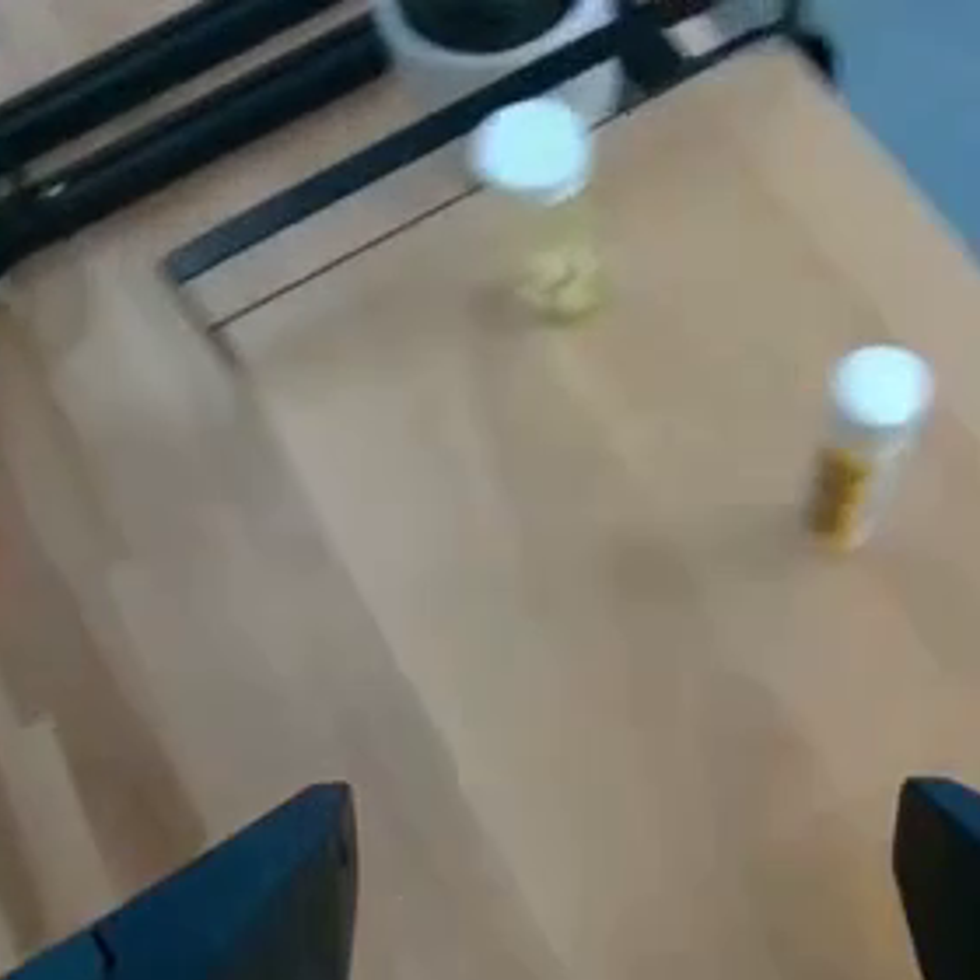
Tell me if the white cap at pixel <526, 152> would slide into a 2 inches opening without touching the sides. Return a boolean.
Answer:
true
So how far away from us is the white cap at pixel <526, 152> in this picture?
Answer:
11 inches
